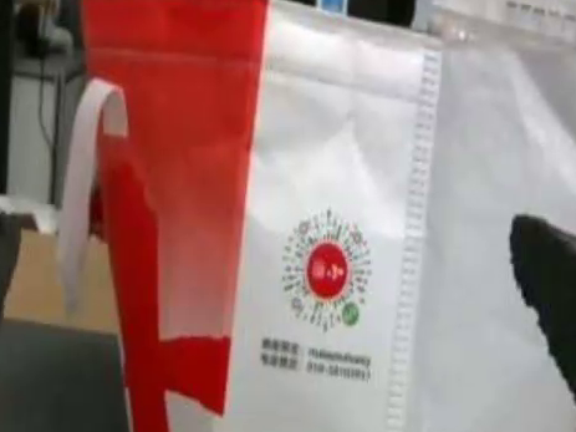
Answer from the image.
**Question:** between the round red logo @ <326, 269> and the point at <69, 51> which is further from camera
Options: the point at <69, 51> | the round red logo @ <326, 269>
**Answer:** the point at <69, 51>

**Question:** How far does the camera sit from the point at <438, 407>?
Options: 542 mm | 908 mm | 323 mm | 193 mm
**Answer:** 323 mm

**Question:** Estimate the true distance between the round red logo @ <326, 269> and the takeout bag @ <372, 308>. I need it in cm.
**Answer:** 2.9 cm.

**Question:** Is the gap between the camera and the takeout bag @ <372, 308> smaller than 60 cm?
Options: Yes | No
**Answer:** Yes

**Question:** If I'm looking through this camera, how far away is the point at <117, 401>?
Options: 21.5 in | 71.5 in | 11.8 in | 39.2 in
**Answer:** 21.5 in

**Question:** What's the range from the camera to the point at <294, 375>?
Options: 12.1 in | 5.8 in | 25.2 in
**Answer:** 12.1 in

